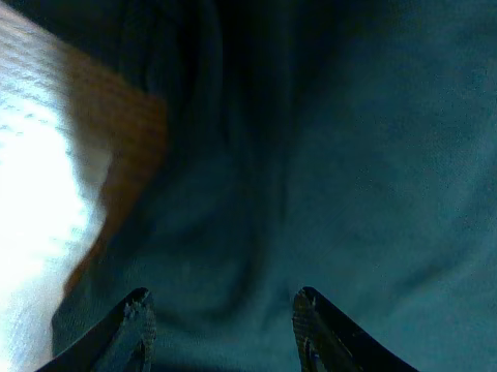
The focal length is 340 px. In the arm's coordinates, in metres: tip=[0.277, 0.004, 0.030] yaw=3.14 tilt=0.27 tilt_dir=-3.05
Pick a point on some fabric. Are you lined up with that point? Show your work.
Fabric: pixel (352, 184)
Going straight down, the gripper lands at: (192, 225)
Offset right in the image ~ 0.069 m
Offset up in the image ~ 0.011 m
Image right, in the arm's axes = (cos(yaw), sin(yaw)) = (cos(3.14), sin(3.14)) = (-1.000, 0.002)
Image up, in the arm's axes = (-sin(yaw), cos(yaw)) = (-0.002, -1.000)
Move = offset right * image right + offset up * image up = 0.069 * (-1.000, 0.002) + 0.011 * (-0.002, -1.000) = (-0.069, -0.011) m
Goal = tip + move = (0.277, 0.004) + (-0.069, -0.011) = (0.208, -0.007) m
Length of the move = sqrt((-0.069)**2 + (-0.011)**2) = 0.070 m
Lined up (within 0.02 m)? 0.070 >= 0.02, so no
